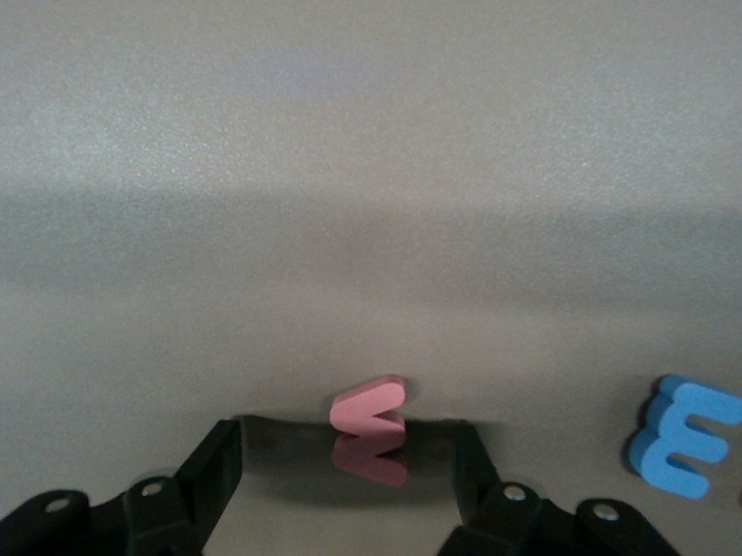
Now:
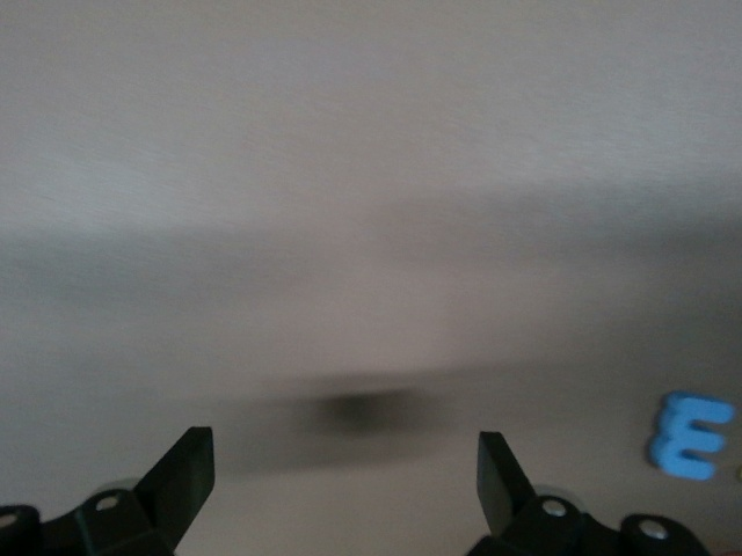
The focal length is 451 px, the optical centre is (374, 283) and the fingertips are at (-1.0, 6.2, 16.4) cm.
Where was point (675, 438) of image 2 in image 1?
[664, 436]
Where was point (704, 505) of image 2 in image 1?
[694, 535]
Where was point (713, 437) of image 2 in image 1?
[712, 441]
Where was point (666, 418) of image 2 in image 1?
[656, 408]
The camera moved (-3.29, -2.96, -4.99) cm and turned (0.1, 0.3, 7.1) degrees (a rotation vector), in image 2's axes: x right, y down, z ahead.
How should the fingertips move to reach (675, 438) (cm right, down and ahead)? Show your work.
Match in image 1: (664, 436)
Lens distortion: small
Corrected for the turn = (664, 436) rotated by (-0.1, -0.3, -7.1) degrees = (677, 400)
Disparity in y = 400 - 438 = -38 px
Pixels from centre = 400 - 283 = 117 px
Depth = (focal length × move down - pixels from centre × move ahead) / disparity = (451 × (-2.96) - 117 × (-4.99)) / (-38) = (-1334.96 - (-583.83)) / (-38) = -751.13 / (-38) = 19.8 cm
Right of the camera ≈ 13.3 cm
Down from the camera ≈ 7.0 cm
From the fingertips = (right, down, depth) - fingertips = (13.3, 7.0, 19.8) - (-1.0, 6.2, 16.4) = (14.3, 0.8, 3.4) cm
Between the fingers? no
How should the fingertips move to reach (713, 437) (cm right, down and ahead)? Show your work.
Match in image 1: (712, 441)
Lens distortion: small
Corrected for the turn = (712, 441) rotated by (-0.1, -0.3, -7.1) degrees = (725, 399)
Disparity in y = 399 - 437 = -38 px
Pixels from centre = 399 - 283 = 116 px
Depth = (focal length × move down - pixels from centre × move ahead) / disparity = (451 × (-2.96) - 116 × (-4.99)) / (-38) = (-1334.96 - (-578.84)) / (-38) = -756.12 / (-38) = 19.9 cm
Right of the camera ≈ 15.2 cm
Down from the camera ≈ 6.9 cm
From the fingertips = (right, down, depth) - fingertips = (15.2, 6.9, 19.9) - (-1.0, 6.2, 16.4) = (16.2, 0.7, 3.5) cm
Between the fingers? no
